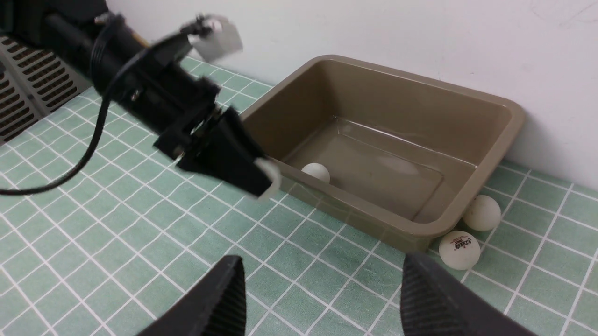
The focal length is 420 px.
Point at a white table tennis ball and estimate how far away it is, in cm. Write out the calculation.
Pixel: (459, 245)
Opposite edges: (459, 231), (459, 269)
Apparent size = 269 − 231 = 38 px
True size ≈ 3.9 cm
Depth = focal length × true size ÷ apparent size = 420 × 3.9 ÷ 38 = 43.1 cm
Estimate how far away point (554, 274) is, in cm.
42.9
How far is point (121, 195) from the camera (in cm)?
61.2
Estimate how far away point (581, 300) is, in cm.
40.6
